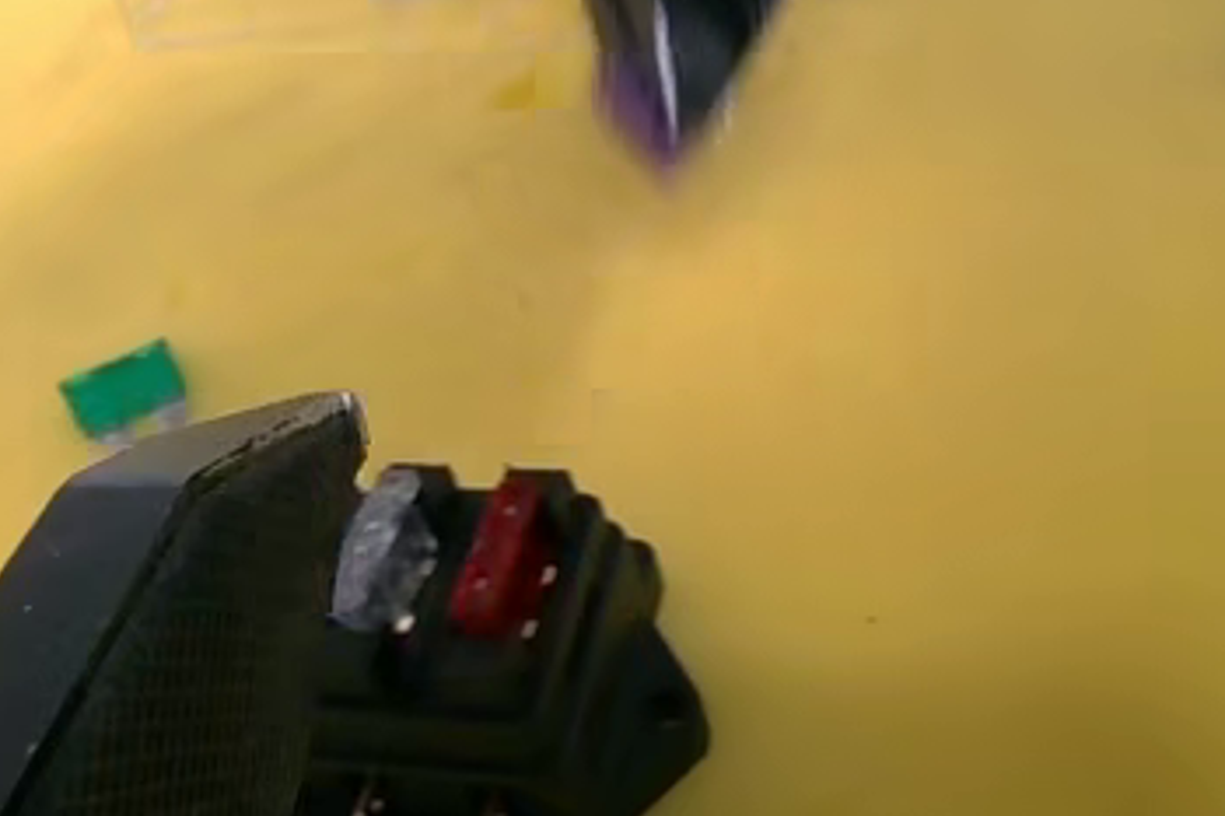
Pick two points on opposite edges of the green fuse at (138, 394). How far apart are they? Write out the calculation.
True size: about 1.7 cm
Opposite edges: (74, 421), (180, 377)
Size in the image = sqrt((180 - 74)^2 + (421 - 377)^2) = 115 px
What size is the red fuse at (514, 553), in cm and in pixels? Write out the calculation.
True size: about 1.7 cm
Opposite edges: (484, 636), (538, 492)
Size in the image = sqrt((538 - 484)^2 + (636 - 492)^2) = 154 px
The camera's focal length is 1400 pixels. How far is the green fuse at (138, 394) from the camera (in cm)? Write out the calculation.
Depth = focal length * true size / size in the image = 1400 * 1.7 / 115 = 20.7 cm
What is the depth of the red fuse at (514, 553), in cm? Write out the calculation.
Depth = focal length * true size / size in the image = 1400 * 1.7 / 154 = 15.5 cm
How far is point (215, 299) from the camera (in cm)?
24.9
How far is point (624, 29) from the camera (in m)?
0.220
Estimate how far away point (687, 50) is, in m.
0.211
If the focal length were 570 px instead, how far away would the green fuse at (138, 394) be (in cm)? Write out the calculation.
Depth = focal length * true size / size in the image = 570 * 1.7 / 115 = 8.4 cm
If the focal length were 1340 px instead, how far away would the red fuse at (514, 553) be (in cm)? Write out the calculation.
Depth = focal length * true size / size in the image = 1340 * 1.7 / 154 = 14.8 cm
